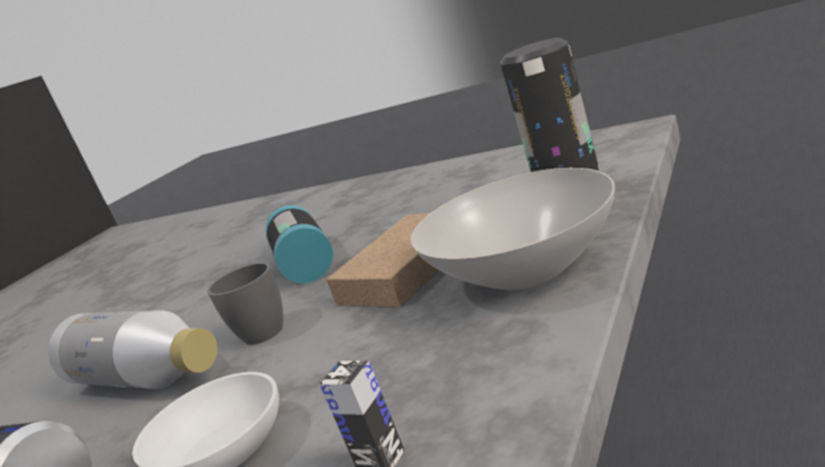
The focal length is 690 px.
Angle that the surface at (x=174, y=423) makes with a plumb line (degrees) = 30
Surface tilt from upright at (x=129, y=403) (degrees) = 90
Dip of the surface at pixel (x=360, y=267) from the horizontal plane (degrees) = 0
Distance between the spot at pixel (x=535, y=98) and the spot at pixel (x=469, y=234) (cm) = 11.3
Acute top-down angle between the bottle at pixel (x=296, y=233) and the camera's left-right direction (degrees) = 72
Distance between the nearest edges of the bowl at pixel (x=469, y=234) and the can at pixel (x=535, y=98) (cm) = 1.1
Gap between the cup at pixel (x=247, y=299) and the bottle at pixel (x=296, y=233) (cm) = 4.6
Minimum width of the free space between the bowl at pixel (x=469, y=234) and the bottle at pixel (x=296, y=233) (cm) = 12.0
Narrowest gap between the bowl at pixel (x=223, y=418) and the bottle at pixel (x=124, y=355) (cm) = 4.0
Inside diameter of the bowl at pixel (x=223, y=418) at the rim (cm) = 8.0
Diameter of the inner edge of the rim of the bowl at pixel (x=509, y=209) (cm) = 14.0
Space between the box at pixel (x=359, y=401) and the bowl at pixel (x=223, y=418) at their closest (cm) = 6.0
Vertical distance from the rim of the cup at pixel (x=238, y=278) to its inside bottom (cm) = 4.7
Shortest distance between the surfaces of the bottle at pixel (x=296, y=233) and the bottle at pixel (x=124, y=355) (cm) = 10.0
